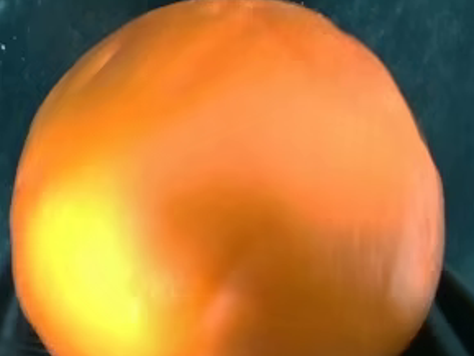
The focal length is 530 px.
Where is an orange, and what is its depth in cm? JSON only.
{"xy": [227, 210], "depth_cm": 5.7}
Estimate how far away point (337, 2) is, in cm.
13.9
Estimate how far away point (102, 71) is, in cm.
6.6
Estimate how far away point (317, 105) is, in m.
0.061
